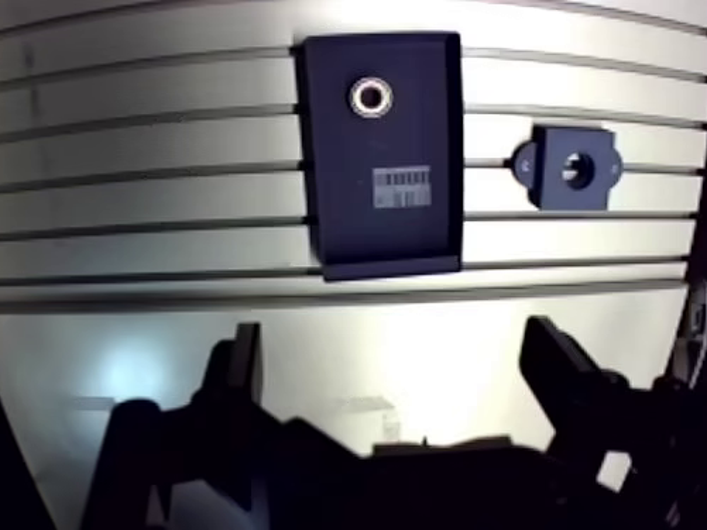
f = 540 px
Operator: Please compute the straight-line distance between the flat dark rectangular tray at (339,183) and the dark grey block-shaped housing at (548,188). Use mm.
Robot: Somewhere around 188 millimeters.
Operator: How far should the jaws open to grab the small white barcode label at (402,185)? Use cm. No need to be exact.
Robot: Something like 4 centimeters.
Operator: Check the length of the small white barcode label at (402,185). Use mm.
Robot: Probably 52 millimeters.
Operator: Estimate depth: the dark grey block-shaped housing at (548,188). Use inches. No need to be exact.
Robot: That's 17 inches.
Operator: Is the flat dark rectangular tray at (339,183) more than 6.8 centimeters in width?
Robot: Yes
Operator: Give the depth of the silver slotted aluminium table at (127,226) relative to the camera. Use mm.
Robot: The silver slotted aluminium table at (127,226) sits about 491 millimeters away.
